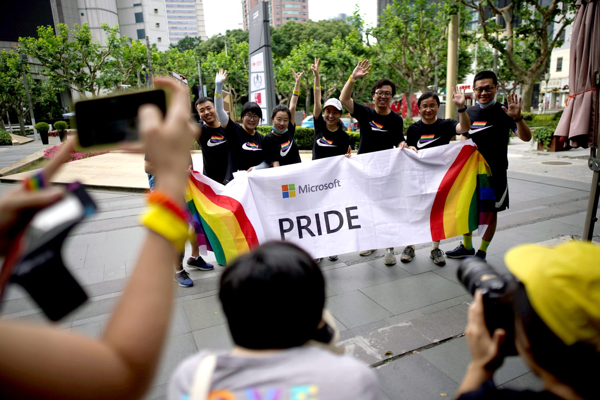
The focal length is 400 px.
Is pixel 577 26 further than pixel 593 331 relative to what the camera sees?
Yes

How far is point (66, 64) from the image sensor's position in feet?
86.2

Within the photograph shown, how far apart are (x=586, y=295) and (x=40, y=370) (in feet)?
3.57

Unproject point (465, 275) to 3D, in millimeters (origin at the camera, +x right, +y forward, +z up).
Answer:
(512, 1230, -235)

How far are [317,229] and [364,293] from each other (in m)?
0.80

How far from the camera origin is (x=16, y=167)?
1362 centimetres

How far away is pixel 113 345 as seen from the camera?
658mm

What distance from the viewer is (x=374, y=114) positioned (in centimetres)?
439

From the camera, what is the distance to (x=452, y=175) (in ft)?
13.8

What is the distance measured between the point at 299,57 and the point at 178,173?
3139 cm

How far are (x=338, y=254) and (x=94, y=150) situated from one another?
11.1 feet

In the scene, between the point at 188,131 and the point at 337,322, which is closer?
the point at 188,131

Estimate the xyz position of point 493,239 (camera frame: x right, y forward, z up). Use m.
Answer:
(2.49, 5.11, -0.50)

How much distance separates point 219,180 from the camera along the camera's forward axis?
4371 mm

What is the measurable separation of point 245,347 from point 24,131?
40.8m

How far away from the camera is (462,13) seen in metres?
16.6

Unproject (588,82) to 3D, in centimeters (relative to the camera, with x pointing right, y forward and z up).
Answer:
(256, 353, 105)

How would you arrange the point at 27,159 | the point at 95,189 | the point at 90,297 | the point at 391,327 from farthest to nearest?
the point at 27,159, the point at 95,189, the point at 90,297, the point at 391,327

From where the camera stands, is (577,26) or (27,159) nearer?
(577,26)

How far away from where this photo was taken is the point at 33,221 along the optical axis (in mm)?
790

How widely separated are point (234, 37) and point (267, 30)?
39450 millimetres

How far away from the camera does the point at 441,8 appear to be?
17125 mm

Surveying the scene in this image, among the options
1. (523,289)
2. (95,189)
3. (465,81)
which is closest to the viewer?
(523,289)
